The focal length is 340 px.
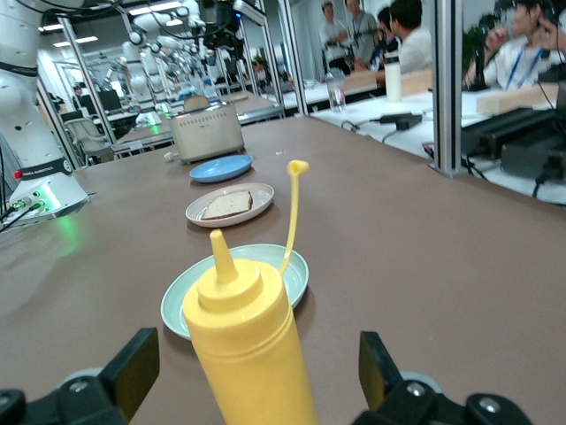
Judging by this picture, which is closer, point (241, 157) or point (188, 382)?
point (188, 382)

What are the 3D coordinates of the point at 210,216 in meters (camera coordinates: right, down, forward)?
(-0.157, 0.005, 0.717)

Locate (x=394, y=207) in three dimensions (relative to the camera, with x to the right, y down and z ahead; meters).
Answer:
(0.200, -0.012, 0.624)

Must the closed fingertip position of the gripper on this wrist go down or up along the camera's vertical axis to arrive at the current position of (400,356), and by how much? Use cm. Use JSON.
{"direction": "down", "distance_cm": 7.8}

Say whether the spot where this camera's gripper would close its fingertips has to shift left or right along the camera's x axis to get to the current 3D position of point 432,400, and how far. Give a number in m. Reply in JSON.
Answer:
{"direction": "right", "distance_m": 0.054}

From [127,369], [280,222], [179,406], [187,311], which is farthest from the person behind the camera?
[280,222]

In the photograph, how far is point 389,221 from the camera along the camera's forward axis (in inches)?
22.80

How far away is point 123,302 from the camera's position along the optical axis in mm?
514

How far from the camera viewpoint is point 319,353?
353 mm

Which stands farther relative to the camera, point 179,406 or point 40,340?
point 40,340

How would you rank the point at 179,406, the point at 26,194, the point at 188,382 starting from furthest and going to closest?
the point at 26,194 > the point at 188,382 > the point at 179,406

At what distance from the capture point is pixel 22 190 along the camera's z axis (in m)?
0.990

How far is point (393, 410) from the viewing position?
0.095m

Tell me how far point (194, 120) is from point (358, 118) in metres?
0.686

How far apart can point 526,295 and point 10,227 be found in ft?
4.020

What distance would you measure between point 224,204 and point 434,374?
55.5 centimetres

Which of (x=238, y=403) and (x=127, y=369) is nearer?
(x=127, y=369)

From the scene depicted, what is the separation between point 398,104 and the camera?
158.0cm

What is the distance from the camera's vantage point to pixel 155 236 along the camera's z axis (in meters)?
0.716

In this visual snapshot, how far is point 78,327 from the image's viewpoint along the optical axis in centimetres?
47.8

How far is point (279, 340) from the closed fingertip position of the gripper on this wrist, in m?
0.029

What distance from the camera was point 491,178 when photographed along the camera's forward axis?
0.655m

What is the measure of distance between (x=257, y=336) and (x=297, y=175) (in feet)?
0.342

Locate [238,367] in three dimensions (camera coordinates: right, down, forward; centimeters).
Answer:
(-2.6, 8.4, 18.5)

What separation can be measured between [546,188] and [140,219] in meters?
0.843

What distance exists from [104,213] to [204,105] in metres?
0.566

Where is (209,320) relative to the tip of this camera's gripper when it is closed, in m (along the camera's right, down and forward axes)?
(-0.030, -0.004, 0.017)
